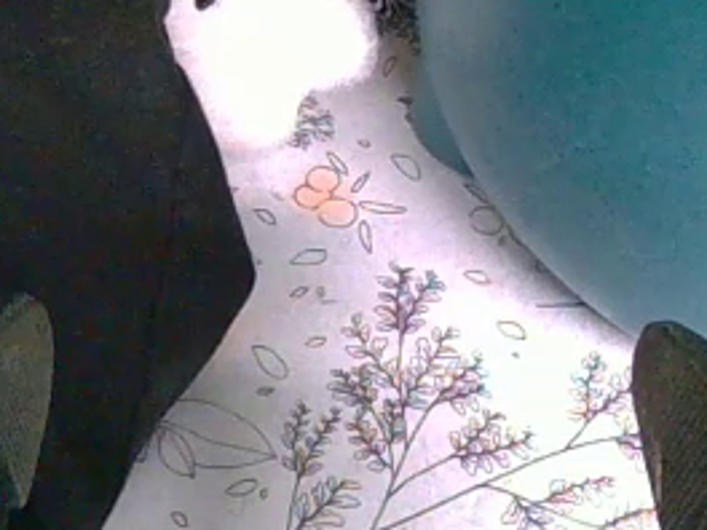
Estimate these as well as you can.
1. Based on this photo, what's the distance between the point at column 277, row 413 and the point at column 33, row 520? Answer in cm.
Best guess: 6.7 centimetres.
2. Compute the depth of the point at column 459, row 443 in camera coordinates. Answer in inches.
Depth: 8.8 inches.
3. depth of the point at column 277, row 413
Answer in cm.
Roughly 22.3 centimetres.
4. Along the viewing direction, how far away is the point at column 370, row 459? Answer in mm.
221 millimetres.
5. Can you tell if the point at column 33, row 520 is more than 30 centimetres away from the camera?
no
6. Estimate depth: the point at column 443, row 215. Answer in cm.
It's 24.3 centimetres away.
